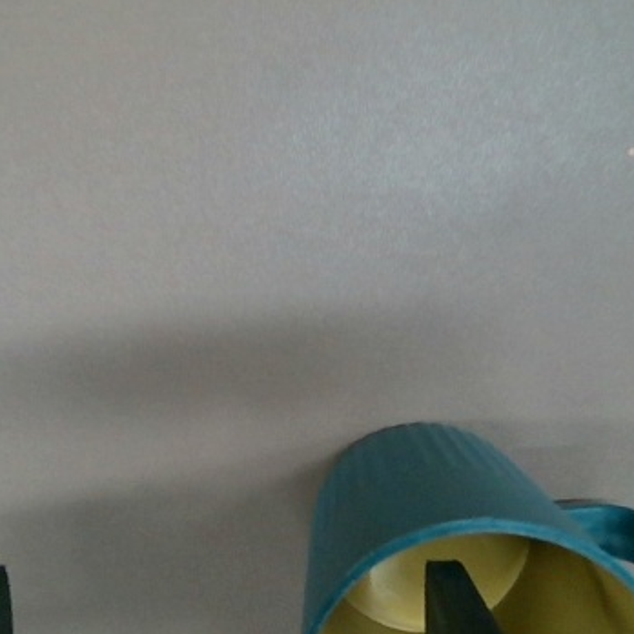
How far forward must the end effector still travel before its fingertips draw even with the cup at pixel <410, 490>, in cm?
Roughly 1.0 centimeters.
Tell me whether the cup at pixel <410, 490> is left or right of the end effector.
For the cup at pixel <410, 490>, it's right.
